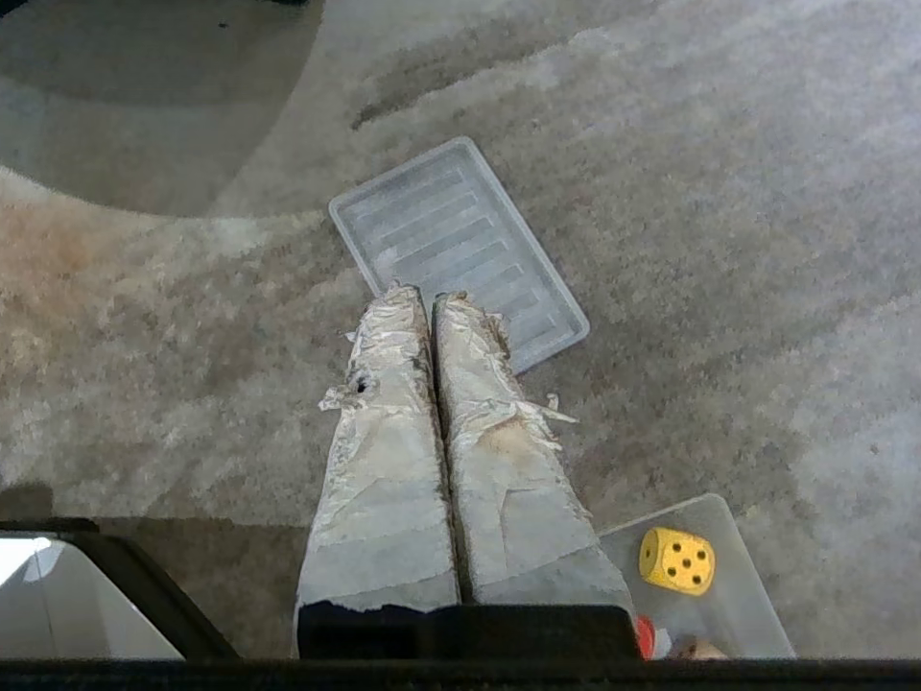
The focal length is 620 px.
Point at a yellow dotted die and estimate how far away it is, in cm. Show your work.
Location: (675, 553)
Opposite edges: (669, 589), (685, 532)
Size in the image = √((685 − 669)² + (589 − 532)²) = 59 px
True size ≈ 5.2 cm
Distance = focal length × true size / size in the image = 620 × 5.2 / 59 = 54.6 cm
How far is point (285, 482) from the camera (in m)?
0.643
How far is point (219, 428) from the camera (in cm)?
66.1
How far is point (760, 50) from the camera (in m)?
0.735
